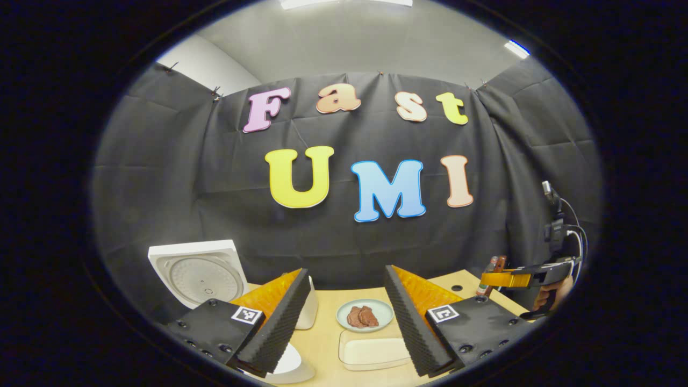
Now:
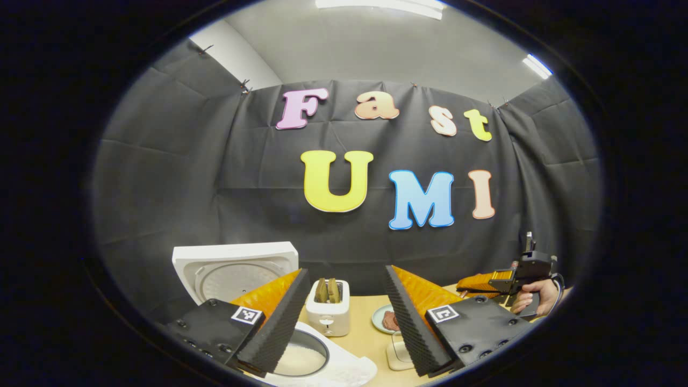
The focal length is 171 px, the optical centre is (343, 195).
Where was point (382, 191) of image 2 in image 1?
[347, 183]
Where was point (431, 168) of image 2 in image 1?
[397, 157]
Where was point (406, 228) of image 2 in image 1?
[373, 220]
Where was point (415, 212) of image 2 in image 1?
[381, 203]
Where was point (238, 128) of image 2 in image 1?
[211, 135]
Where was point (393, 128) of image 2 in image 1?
[355, 119]
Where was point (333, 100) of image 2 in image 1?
[295, 98]
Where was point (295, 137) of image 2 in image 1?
[261, 138]
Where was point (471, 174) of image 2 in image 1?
[443, 160]
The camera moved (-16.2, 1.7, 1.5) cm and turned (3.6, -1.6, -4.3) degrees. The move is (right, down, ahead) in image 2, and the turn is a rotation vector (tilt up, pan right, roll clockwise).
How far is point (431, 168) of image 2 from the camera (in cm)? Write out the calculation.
Match in image 1: (397, 157)
Lens distortion: too large to triangulate
Depth by eye ≈ 85.4 cm
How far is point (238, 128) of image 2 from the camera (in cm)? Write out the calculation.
Match in image 1: (211, 135)
Lens distortion: too large to triangulate
Depth by eye ≈ 89.1 cm
